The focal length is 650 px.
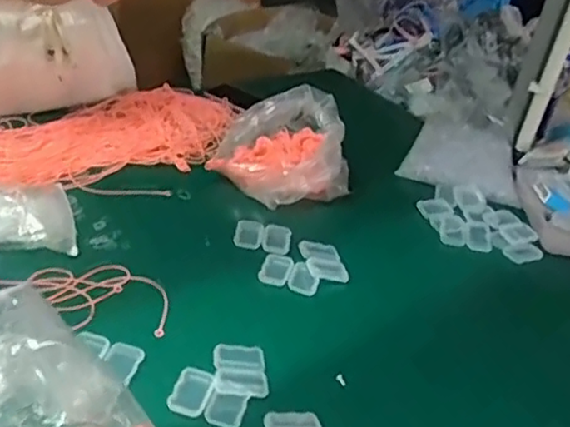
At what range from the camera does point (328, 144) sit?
1.051 metres

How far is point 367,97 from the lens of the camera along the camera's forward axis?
158.2 cm

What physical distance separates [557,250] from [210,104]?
661 mm

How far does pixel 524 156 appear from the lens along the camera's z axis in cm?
122.3

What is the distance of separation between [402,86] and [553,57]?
17.36 inches

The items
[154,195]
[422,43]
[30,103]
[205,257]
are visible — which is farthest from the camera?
[422,43]

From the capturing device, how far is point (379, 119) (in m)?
1.554

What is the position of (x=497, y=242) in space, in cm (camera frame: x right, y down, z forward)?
(33.0, 4.5, 101.5)

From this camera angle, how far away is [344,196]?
1061 mm

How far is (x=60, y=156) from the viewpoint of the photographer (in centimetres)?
100.0

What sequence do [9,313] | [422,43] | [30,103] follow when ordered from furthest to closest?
[422,43] > [30,103] > [9,313]

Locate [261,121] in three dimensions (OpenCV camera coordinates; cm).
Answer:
(-4.1, -15.9, 112.3)

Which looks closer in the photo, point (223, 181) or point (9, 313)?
point (9, 313)

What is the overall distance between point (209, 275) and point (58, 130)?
426 millimetres

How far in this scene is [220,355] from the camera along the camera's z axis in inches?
28.24

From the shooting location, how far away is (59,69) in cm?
107.8

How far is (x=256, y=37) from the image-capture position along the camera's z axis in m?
2.061

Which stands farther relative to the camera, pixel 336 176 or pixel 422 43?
pixel 422 43

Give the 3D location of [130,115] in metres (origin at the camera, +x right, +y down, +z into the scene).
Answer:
(-0.273, -0.173, 1.136)

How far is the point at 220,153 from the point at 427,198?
0.359 m

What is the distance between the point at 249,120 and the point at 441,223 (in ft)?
1.201

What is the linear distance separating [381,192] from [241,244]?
0.983 feet

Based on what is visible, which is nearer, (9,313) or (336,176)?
(9,313)
